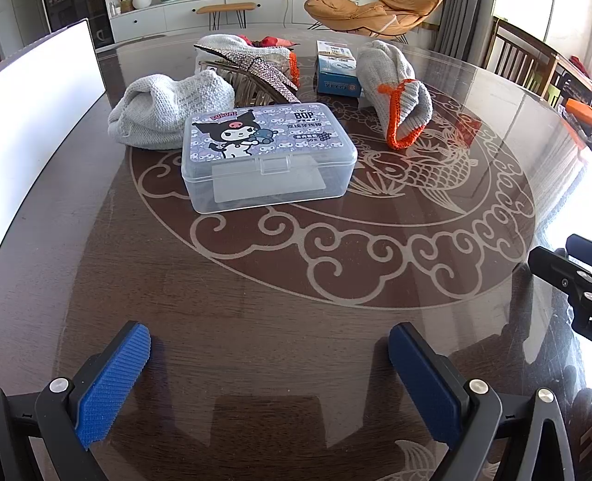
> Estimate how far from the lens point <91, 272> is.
It's roughly 4.7 in from the lens.
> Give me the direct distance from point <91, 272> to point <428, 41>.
About 115.8 in, straight-line.
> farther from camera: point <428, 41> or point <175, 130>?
The farther one is point <428, 41>.
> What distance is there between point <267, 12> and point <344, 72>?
Around 100.0 in.
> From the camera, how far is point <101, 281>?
I'd estimate 4.7 in.
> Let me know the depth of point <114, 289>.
4.6 in or so.
